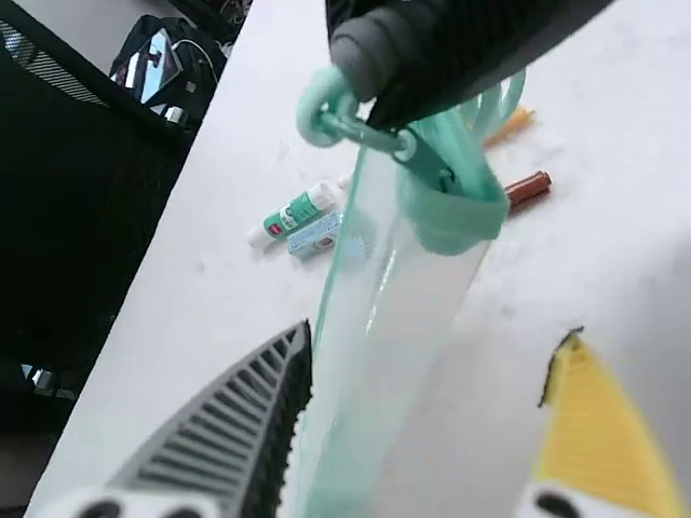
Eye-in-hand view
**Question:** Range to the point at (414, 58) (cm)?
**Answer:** 10.3 cm

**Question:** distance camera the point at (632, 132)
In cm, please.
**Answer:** 26.1 cm

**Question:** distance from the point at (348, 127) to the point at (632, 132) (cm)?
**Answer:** 21.7 cm

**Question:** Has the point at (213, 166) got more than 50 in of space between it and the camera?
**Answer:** No

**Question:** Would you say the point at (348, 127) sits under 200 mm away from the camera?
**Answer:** Yes

